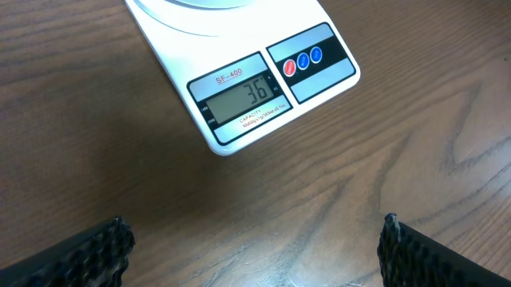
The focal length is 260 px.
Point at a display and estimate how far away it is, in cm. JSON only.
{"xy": [252, 92], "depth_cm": 20.5}
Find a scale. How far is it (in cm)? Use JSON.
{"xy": [254, 55], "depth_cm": 21.1}
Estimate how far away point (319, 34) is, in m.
0.228
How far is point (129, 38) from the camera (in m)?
0.219
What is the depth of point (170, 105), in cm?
20.8
